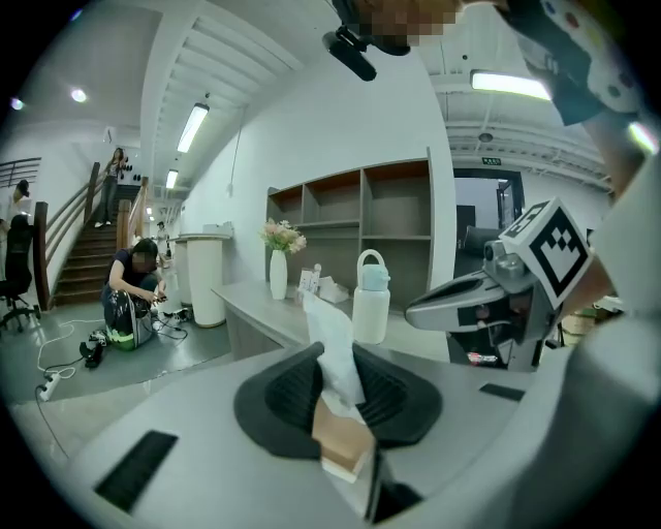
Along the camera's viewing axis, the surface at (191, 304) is 1.339 m out.
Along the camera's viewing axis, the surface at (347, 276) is 0.765 m out.
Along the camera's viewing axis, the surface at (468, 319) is 0.112 m out.
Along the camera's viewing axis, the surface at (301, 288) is 0.620 m out.
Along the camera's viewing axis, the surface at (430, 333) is 0.377 m out.
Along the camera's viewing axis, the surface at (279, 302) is 0.603 m out.
